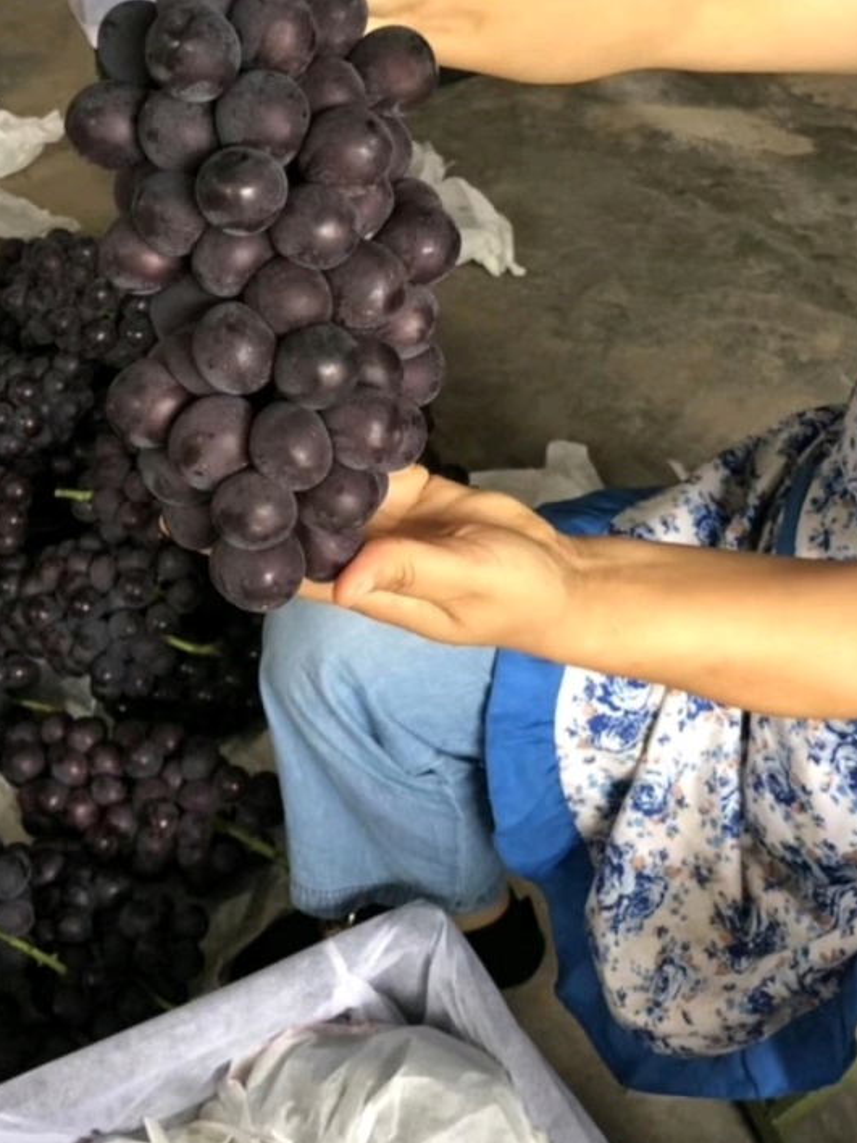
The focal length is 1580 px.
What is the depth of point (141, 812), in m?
1.65
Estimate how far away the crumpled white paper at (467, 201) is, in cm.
256.6
